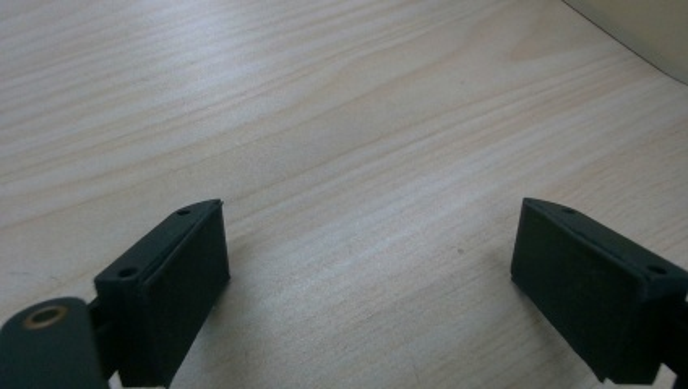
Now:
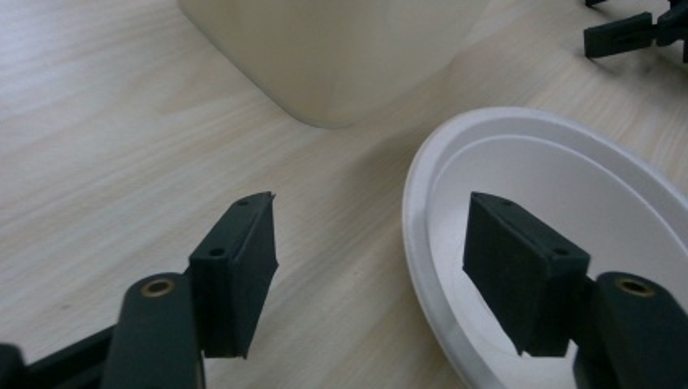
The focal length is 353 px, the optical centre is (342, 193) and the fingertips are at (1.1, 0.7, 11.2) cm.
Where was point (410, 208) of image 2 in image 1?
out of view
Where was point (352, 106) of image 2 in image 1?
out of view
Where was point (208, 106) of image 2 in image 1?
[561, 55]
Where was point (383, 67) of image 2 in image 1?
out of view
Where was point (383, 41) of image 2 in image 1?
out of view
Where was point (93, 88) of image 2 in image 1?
[439, 29]
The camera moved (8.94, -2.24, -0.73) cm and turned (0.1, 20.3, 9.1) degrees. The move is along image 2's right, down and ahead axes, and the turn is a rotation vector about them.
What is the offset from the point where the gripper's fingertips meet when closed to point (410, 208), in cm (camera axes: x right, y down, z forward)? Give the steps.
Same point in image 1: out of view, so can't triangulate
Depth by eye: about 12.3 cm
Right of the camera = (x - centre x) * depth / focal length = (410 - 342) * 12.3 / 353 = 2.4 cm
Down from the camera = (y - centre y) * depth / focal length = (208 - 193) * 12.3 / 353 = 0.5 cm
From the fingertips = (right, down, depth) - fingertips = (2.4, 0.5, 12.3) - (1.1, 0.7, 11.2) = (1.3, -0.2, 1.1) cm
Between the fingers? maybe
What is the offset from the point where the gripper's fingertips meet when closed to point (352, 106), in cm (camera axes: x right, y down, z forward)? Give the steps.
Same point in image 1: out of view, so can't triangulate
Depth by eye: about 17.0 cm
Right of the camera = (x - centre x) * depth / focal length = (352 - 342) * 17.0 / 353 = 0.5 cm
Down from the camera = (y - centre y) * depth / focal length = (106 - 193) * 17.0 / 353 = -4.2 cm
From the fingertips = (right, down, depth) - fingertips = (0.5, -4.2, 17.0) - (1.1, 0.7, 11.2) = (-0.6, -4.9, 5.8) cm
Between the fingers? no
